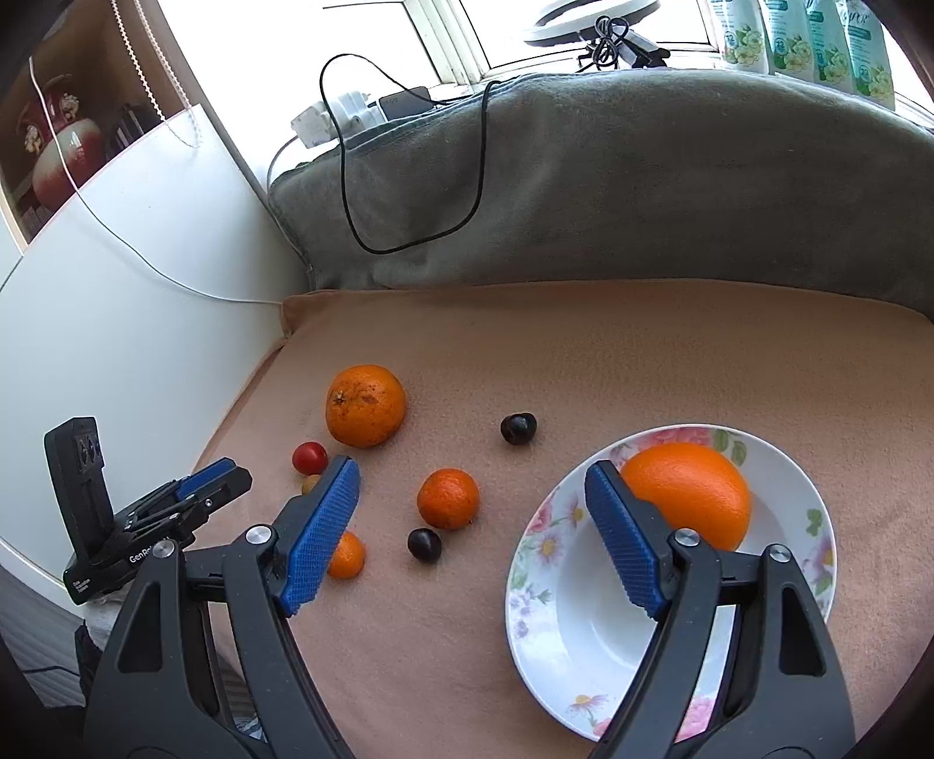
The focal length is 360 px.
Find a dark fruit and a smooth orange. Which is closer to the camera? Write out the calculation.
Dark fruit: at (517, 428), depth ≈ 24.1 cm
Smooth orange: at (449, 496), depth ≈ 21.1 cm
Compare the depths: 21.1 < 24.1
Closer to the camera: smooth orange
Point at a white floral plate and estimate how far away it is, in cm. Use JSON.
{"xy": [578, 639], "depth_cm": 14.2}
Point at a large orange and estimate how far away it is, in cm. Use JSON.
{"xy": [692, 483], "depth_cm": 13.0}
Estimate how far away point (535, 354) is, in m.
0.299
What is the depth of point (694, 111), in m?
0.156
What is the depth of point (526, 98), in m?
0.211
